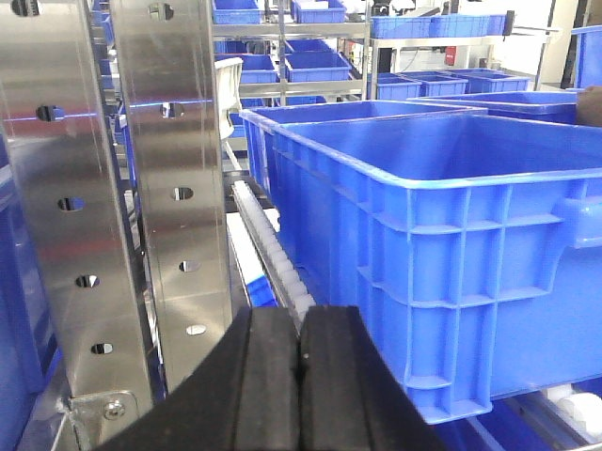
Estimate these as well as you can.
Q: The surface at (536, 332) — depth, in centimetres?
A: The depth is 31.9 cm.
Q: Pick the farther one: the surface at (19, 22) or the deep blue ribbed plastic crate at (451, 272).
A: Farther: the deep blue ribbed plastic crate at (451, 272)
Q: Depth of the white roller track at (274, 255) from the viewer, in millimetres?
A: That's 612 mm.
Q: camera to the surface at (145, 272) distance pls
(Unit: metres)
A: 0.271 m, roughly.
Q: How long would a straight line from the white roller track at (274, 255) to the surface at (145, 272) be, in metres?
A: My estimate is 0.348 m.
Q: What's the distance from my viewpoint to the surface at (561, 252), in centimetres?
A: 29.4 cm or so.
